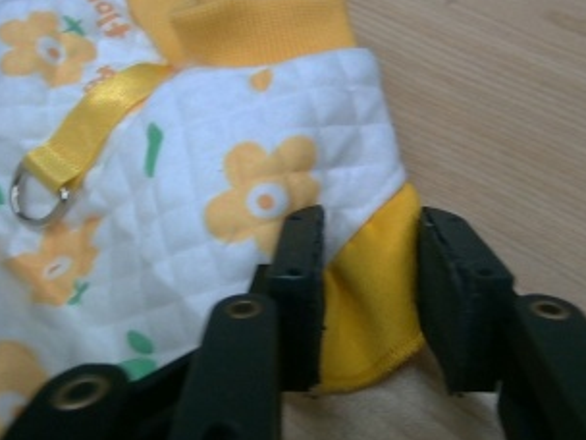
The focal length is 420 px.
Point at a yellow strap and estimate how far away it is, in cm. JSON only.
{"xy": [58, 163], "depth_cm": 10.6}
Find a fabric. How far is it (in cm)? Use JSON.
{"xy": [257, 139], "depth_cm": 9.0}
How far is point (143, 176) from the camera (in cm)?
9.5
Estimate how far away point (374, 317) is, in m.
0.09
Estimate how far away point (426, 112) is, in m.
0.14
